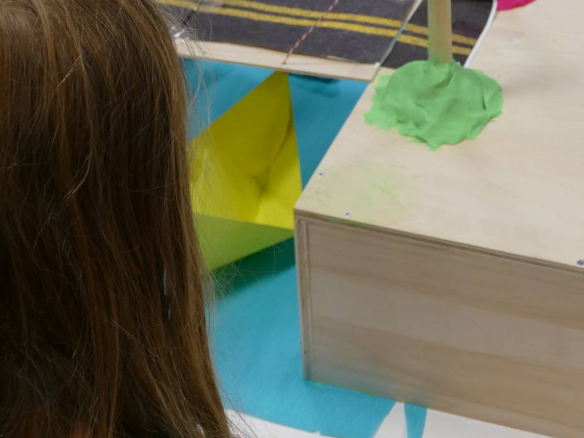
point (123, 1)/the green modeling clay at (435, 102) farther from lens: The green modeling clay at (435, 102)
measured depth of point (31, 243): 4 feet
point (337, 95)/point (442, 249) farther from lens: Point (337, 95)
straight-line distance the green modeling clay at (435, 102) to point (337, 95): 1 foot
